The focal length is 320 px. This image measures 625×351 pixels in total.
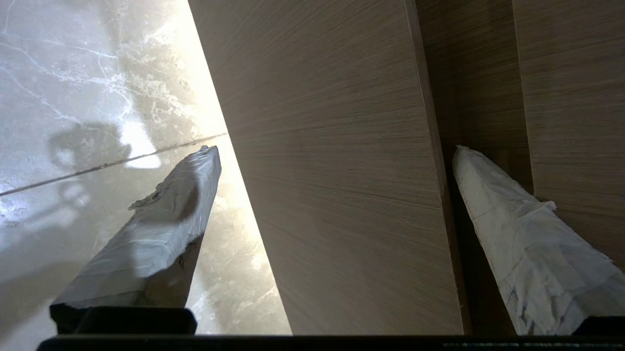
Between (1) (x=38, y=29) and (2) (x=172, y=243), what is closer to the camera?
(2) (x=172, y=243)

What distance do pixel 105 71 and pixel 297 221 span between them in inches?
15.84

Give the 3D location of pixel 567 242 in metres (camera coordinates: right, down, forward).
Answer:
(0.061, 0.016, 0.075)

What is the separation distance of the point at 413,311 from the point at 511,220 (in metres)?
0.09

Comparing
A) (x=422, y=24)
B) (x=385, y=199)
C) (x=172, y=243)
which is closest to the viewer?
(x=172, y=243)

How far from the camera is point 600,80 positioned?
3.02 inches

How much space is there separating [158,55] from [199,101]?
0.09 metres

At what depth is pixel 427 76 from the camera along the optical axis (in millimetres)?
117

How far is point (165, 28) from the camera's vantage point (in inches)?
19.36

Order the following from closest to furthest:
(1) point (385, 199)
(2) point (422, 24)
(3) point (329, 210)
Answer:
(2) point (422, 24) → (1) point (385, 199) → (3) point (329, 210)

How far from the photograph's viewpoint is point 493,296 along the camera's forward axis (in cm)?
13.3

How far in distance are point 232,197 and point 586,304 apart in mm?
535

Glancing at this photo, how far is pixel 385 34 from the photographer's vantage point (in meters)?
0.12

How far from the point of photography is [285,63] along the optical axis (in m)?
0.18

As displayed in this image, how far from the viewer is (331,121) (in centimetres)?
16.2

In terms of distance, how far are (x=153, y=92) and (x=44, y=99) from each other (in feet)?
0.44

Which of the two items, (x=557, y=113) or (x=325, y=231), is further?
(x=325, y=231)

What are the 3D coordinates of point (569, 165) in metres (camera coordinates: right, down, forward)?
(0.072, -0.003, 0.088)

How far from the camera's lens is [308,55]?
0.527 ft

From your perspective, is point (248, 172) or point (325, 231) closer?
point (325, 231)

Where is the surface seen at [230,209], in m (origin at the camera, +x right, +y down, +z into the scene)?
(-0.148, 0.059, 0.560)

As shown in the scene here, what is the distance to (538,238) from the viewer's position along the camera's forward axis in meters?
0.08

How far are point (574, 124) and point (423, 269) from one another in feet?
0.27
